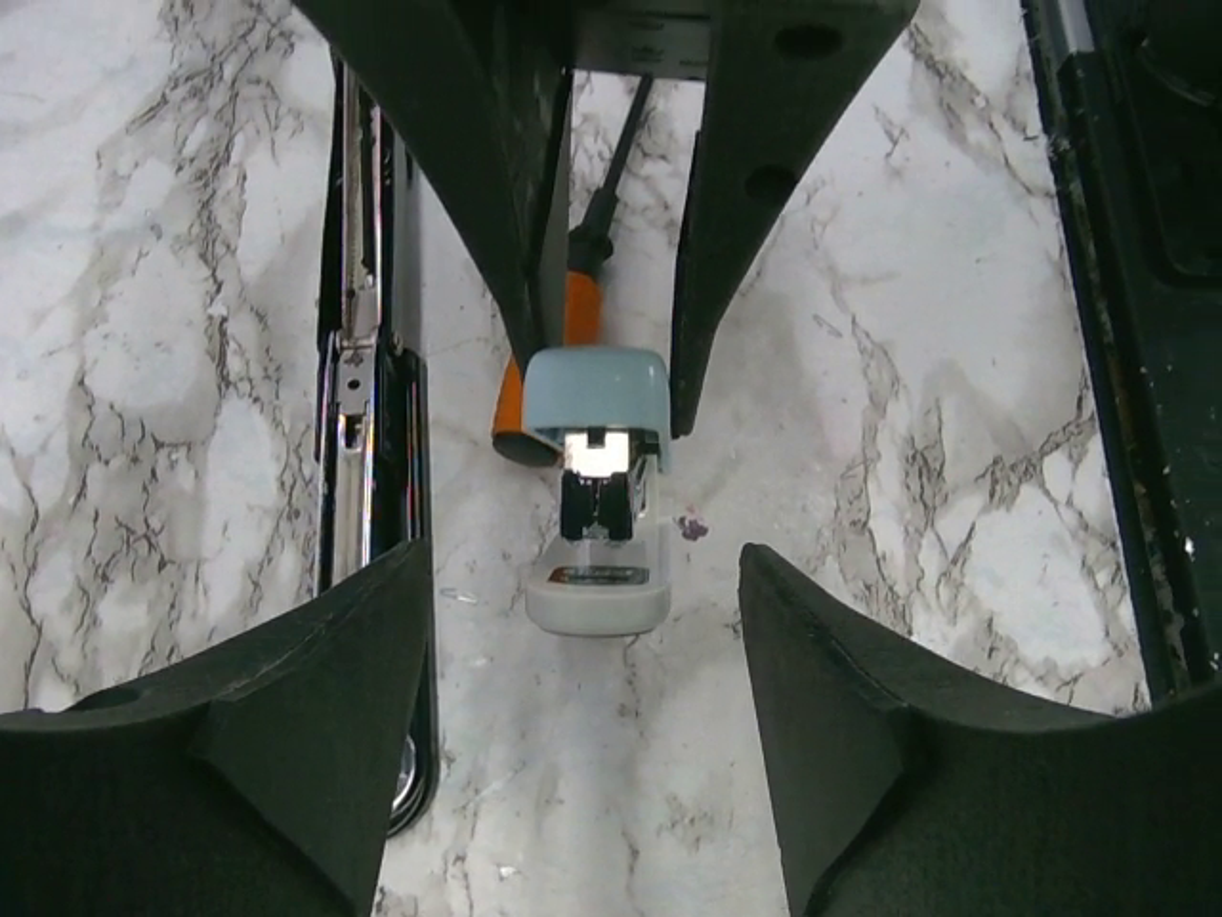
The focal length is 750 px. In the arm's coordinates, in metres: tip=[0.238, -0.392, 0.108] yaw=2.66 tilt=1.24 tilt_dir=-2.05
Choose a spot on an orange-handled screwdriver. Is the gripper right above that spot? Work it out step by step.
Orange-handled screwdriver: at (592, 247)
Spot straight below the gripper: (583, 562)
Gap right in the image ≈ -0.003 m
Gap up in the image ≈ 0.135 m
Image right, in the arm's axes = (cos(yaw), sin(yaw)) = (cos(2.66), sin(2.66)) = (-0.886, 0.463)
Image up, in the arm's axes = (-sin(yaw), cos(yaw)) = (-0.463, -0.886)
Move = gap right · image right + gap up · image up = -0.003 · (-0.886, 0.463) + 0.135 · (-0.463, -0.886) = (-0.060, -0.121) m
Goal = tip + move = (0.238, -0.392) + (-0.060, -0.121) = (0.178, -0.513) m
Length of the move = √((-0.060)² + (-0.121)²) = 0.135 m
Lined up (within 0.02 m)? 0.135 ≥ 0.02, so no
